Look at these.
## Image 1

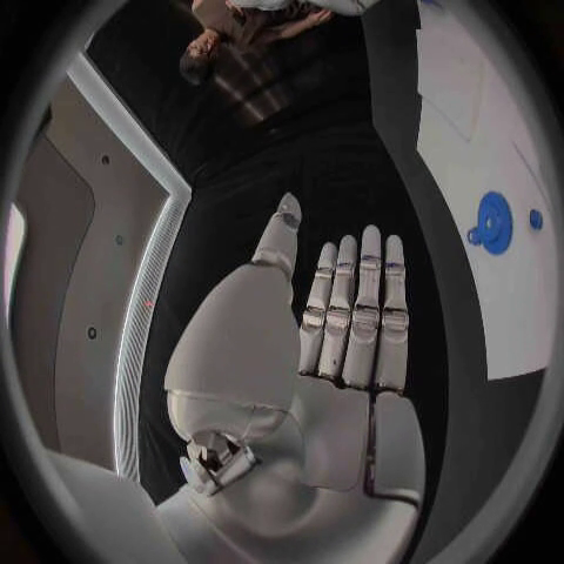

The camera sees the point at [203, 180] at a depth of 145.6 centimeters.
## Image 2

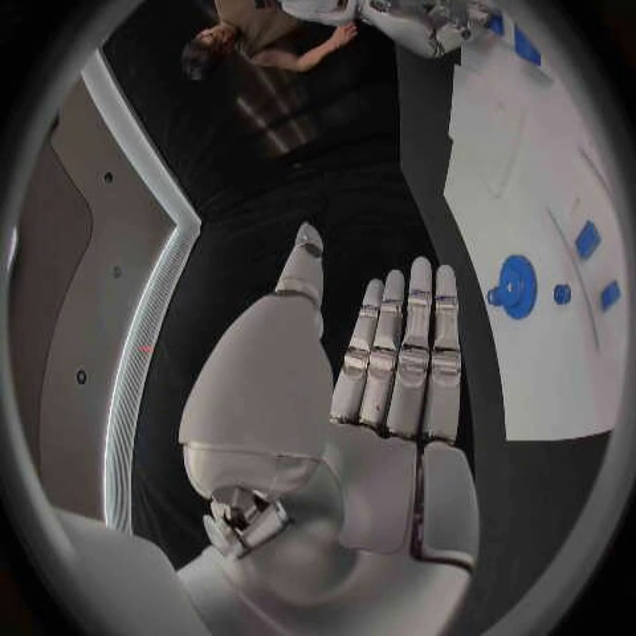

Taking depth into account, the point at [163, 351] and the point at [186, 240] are 87.0 centimeters apart.
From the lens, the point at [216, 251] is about 121.0 centimeters away.
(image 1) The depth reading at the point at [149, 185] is 117.2 centimeters.
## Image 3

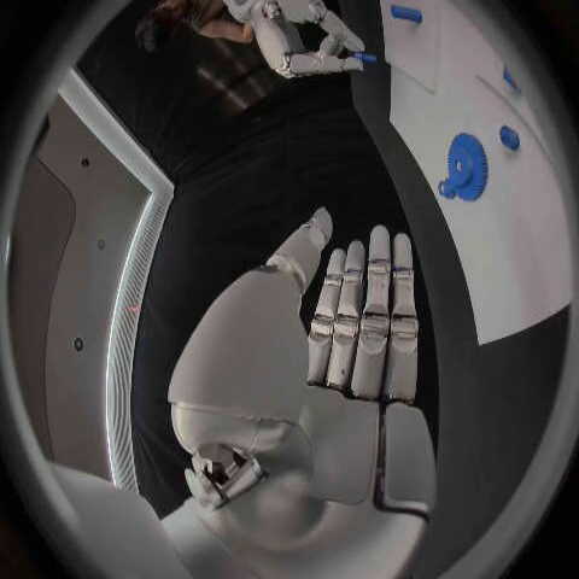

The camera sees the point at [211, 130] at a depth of 97.9 centimeters.
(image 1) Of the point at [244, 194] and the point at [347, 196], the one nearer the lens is the point at [347, 196].
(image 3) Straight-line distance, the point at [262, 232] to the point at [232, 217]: 26.1 centimeters.
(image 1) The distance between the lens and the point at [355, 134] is 79.2 centimeters.
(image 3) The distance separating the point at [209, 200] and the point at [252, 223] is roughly 52.1 centimeters.
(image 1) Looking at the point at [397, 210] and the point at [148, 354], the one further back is the point at [148, 354].
